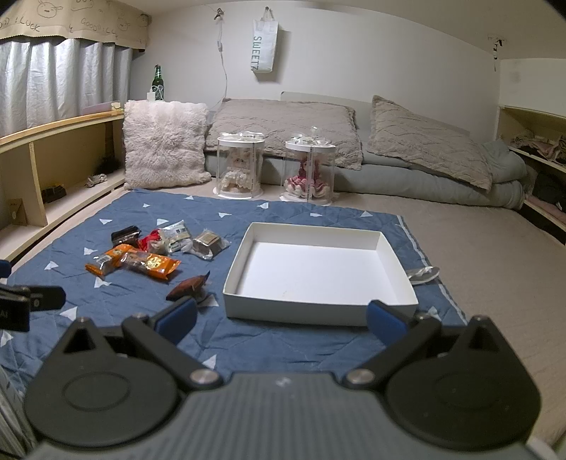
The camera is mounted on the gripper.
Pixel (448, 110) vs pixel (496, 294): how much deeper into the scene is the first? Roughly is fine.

Roughly 28 inches

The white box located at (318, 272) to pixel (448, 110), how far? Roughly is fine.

Roughly 56 inches

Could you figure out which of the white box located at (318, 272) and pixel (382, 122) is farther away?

Pixel (382, 122)

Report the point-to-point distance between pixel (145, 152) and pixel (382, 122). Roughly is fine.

Roughly 43 inches

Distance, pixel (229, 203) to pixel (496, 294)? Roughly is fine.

Roughly 33 inches

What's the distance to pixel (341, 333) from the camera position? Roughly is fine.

Roughly 15 inches

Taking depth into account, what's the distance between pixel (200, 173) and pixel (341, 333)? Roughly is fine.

Roughly 35 inches

